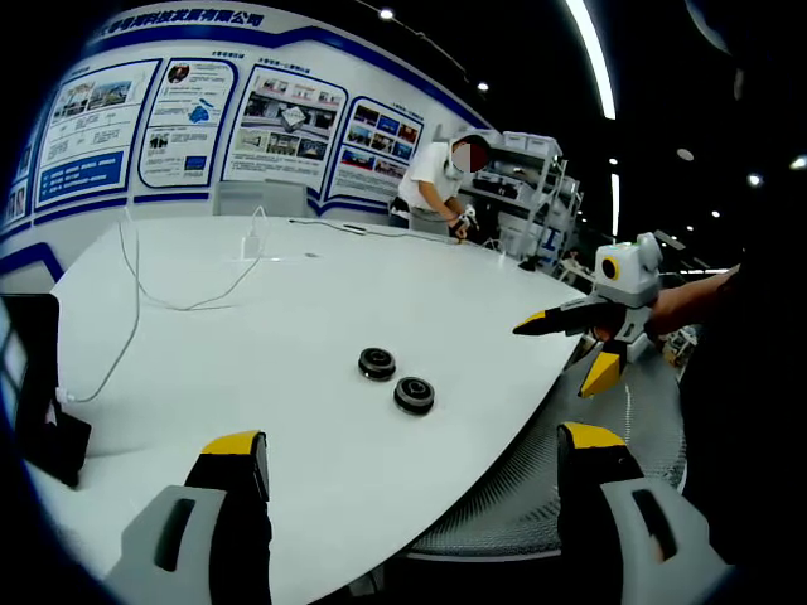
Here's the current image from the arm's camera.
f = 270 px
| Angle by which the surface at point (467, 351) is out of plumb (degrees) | 90 |
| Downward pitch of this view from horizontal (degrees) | 22 |
